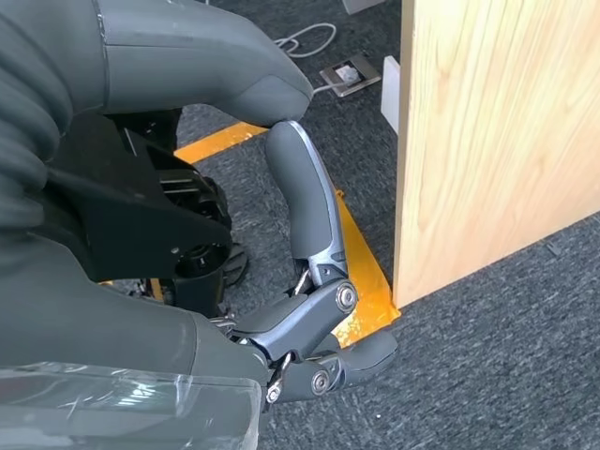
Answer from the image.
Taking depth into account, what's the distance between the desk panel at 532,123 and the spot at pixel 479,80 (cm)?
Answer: roughly 13.3 centimeters
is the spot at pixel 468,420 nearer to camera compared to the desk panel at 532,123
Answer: no
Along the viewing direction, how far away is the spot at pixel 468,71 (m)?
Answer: roughly 0.318 meters
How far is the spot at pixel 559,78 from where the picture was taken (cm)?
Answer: roughly 37.3 centimeters
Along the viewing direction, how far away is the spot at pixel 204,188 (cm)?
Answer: roughly 37.1 centimeters
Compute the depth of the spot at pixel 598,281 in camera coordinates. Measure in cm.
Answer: roughly 72.8 centimeters
